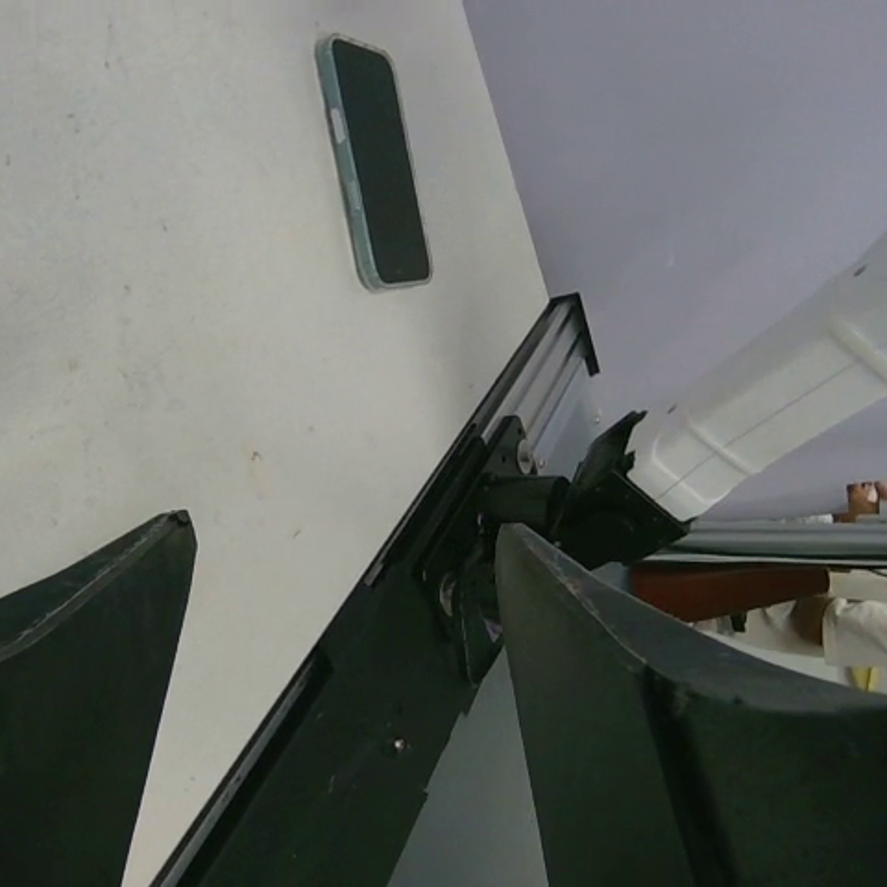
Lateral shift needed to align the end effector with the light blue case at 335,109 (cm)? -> left by 1.8 centimeters
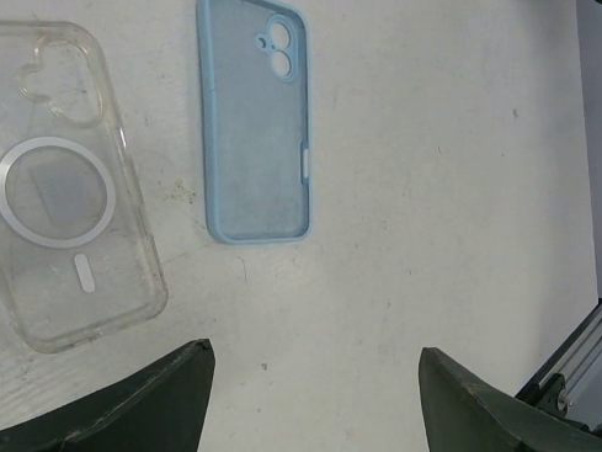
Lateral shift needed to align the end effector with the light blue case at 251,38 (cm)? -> left by 4.8 centimeters
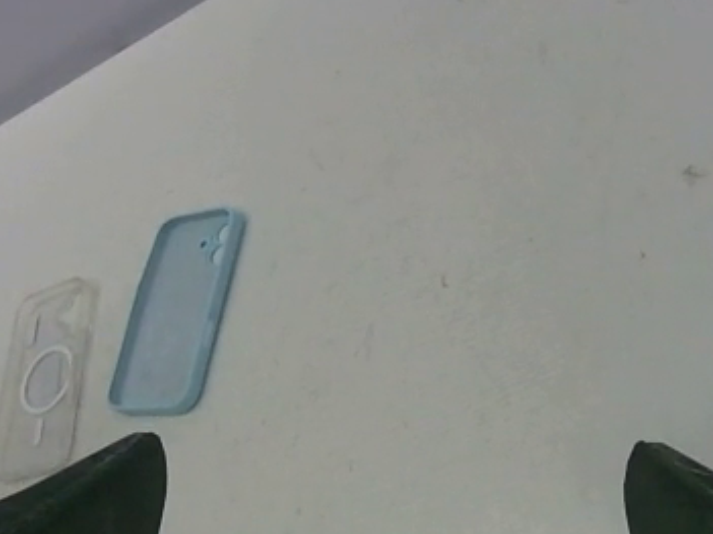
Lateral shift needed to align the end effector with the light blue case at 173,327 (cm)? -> left by 15.7 centimeters
